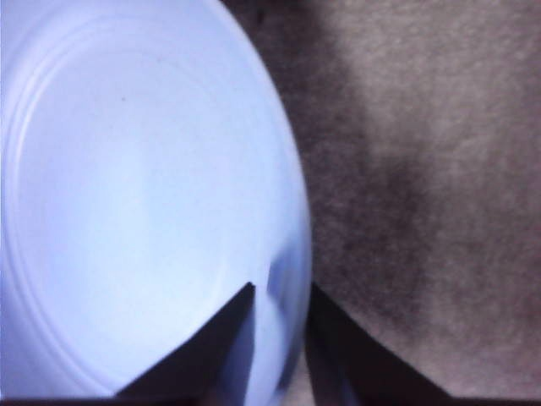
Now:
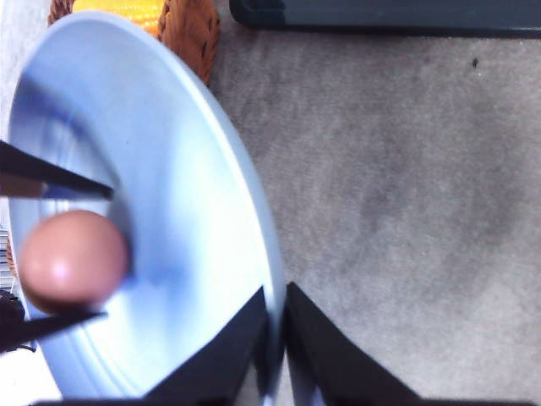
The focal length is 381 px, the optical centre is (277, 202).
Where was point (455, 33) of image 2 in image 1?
out of view
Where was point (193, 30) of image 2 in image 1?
out of view
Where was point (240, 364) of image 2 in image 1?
on the gripper
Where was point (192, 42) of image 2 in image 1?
out of view
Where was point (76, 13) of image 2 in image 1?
out of view
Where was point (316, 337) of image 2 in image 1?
on the gripper
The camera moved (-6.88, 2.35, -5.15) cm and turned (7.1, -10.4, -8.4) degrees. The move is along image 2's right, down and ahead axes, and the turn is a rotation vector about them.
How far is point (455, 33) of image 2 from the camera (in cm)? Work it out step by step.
Match in image 1: out of view, so can't triangulate
Depth ≈ 18.7 cm
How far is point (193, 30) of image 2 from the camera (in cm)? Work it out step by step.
Match in image 1: out of view, so can't triangulate
Depth ≈ 26.4 cm
